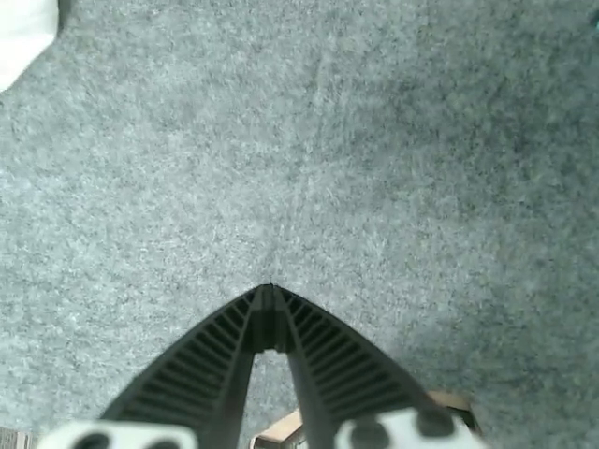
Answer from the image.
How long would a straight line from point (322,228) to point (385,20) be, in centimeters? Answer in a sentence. A straight line from point (322,228) to point (385,20) would be 9.8 cm long.
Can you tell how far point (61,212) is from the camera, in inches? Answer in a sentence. The estimated depth of point (61,212) from the camera is 8.5 in.
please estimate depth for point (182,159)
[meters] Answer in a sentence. The estimated depth of point (182,159) from the camera is 0.206 m.
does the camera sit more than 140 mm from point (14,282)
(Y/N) Y
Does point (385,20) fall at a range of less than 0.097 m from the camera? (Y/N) N
